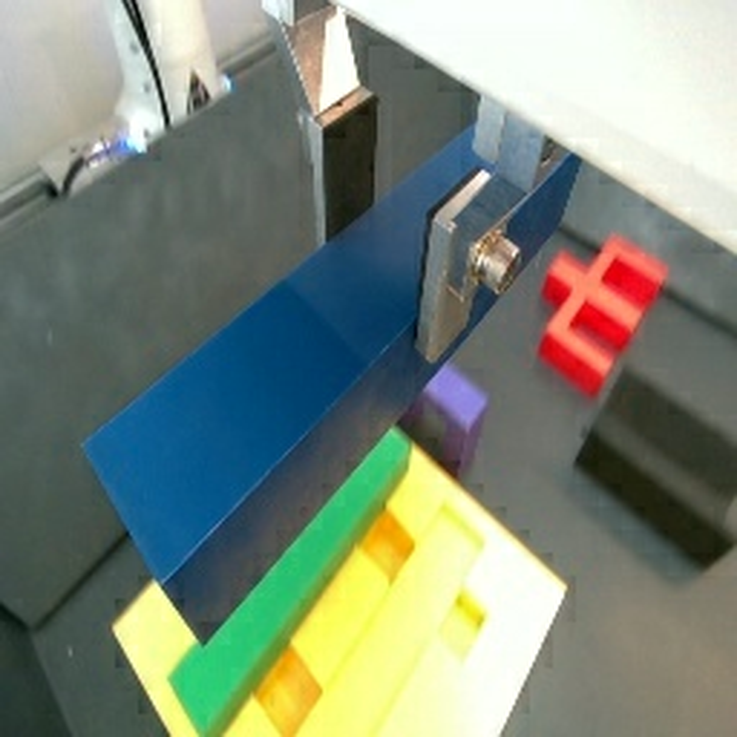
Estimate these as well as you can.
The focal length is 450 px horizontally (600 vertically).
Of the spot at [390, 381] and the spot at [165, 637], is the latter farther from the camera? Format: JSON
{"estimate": true}

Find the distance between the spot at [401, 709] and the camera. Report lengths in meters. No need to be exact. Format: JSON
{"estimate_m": 0.29}

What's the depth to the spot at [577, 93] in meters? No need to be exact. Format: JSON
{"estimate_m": 0.06}

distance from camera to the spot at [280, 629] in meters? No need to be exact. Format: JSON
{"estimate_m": 0.29}

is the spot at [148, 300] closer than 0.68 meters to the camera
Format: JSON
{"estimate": true}

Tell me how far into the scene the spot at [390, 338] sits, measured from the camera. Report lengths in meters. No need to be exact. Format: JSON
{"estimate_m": 0.14}

